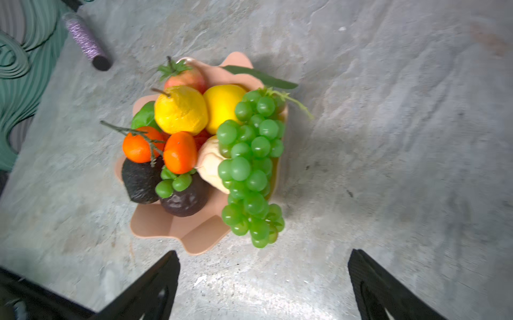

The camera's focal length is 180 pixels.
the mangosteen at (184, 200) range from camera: 21 centimetres
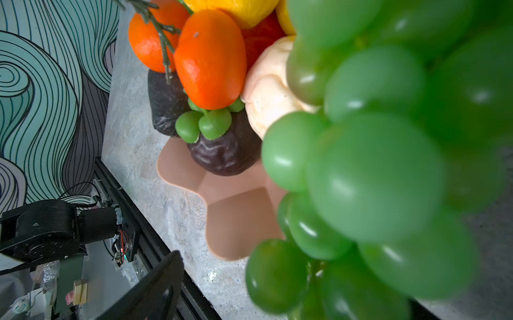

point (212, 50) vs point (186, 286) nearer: point (212, 50)
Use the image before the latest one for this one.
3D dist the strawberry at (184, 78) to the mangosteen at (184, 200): 15 centimetres
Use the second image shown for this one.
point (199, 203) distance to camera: 24 centimetres
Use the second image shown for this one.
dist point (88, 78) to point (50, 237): 44 centimetres
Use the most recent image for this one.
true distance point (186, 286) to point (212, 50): 29 centimetres
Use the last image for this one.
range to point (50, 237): 30 centimetres
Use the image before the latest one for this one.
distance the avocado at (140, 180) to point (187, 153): 8 centimetres
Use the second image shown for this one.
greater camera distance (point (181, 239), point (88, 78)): point (88, 78)
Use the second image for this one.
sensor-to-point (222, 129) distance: 11 centimetres
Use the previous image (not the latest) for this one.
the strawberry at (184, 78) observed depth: 23 centimetres
